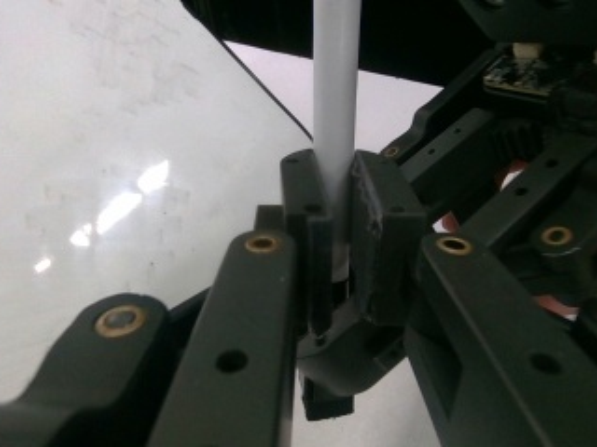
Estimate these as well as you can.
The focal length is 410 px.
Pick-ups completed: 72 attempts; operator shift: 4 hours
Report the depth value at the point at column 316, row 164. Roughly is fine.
108mm
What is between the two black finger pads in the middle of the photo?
A smooth white cylinder
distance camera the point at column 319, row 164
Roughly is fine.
111mm
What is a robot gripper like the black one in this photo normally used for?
It is used for grasping and moving objects.
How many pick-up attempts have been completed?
72 attempts
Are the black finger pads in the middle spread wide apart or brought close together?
They are brought close together.
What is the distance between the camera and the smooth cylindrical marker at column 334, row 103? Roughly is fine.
103mm
